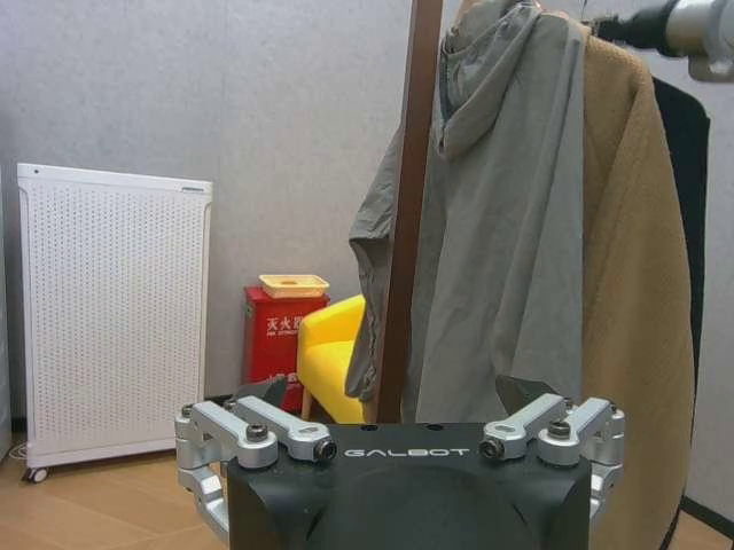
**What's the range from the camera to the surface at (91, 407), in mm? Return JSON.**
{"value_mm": 1157}

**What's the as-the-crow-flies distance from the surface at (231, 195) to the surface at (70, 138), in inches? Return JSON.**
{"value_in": 19.4}

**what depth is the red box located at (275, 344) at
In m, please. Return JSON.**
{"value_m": 1.414}

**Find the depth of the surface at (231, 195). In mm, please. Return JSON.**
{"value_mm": 1431}

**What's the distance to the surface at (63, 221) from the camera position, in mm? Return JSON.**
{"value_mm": 1049}

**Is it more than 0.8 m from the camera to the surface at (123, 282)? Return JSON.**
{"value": true}

